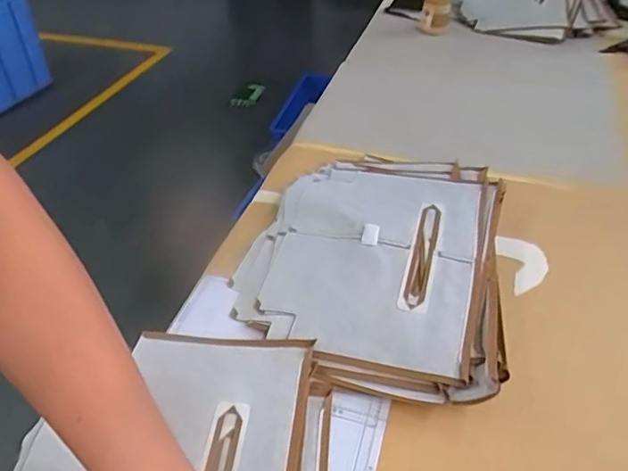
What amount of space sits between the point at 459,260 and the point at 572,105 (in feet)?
2.225

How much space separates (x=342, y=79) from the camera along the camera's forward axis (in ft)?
4.753

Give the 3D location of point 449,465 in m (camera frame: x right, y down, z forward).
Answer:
(0.118, 0.200, 0.485)

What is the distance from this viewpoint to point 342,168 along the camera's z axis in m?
0.827

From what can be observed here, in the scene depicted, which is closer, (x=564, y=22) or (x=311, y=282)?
(x=311, y=282)

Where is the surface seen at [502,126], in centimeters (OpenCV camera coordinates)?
(42.6, -24.7, 125.5)

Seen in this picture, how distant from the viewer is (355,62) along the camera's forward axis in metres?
1.359

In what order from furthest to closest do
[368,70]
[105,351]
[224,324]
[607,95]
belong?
[368,70], [607,95], [224,324], [105,351]

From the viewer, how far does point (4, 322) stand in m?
0.308

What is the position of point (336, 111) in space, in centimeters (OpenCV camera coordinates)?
(6.3, -34.5, 154.2)

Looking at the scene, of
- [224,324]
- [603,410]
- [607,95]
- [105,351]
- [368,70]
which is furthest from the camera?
[368,70]

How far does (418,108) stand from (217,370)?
974 millimetres

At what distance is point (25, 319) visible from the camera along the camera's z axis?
12.33 inches

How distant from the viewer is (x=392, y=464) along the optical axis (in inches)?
19.42

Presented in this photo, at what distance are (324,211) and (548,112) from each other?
697 mm

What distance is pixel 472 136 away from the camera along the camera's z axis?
4.395 ft

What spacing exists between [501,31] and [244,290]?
948mm

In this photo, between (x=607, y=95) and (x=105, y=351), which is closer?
(x=105, y=351)

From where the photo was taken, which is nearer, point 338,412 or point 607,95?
point 338,412

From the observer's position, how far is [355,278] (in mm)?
620

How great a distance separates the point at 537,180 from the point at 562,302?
25.1cm

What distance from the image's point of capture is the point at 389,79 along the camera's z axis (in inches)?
52.59

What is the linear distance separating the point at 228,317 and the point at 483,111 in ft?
2.898
